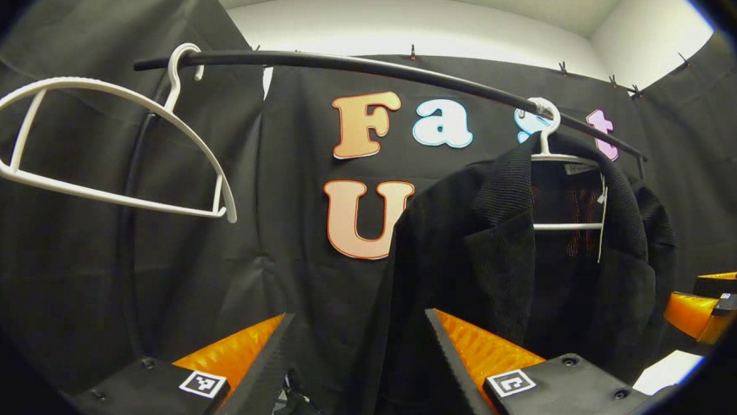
Depth estimate for the black rail at (344, 63), please. Reply in plain English.
The depth of the black rail at (344, 63) is 0.238m.
What distance is there between the black rail at (344, 63) and point (271, 193)? Reply in plain English.
The distance from the black rail at (344, 63) to point (271, 193) is 0.812m.
Guess how far point (169, 308) is from the lens. Reply in plain English.
The depth of point (169, 308) is 0.546m.
How far is point (213, 378) from where the picture was taken? Reply in plain English.
From where the picture was taken, point (213, 378) is about 0.066m away.
depth of point (478, 74)
Reply in plain English.
Relative to the camera, point (478, 74) sits at a depth of 0.933m.
What distance separates point (409, 310) from the camera? Reply in plain English.
Point (409, 310) sits 0.388m from the camera.
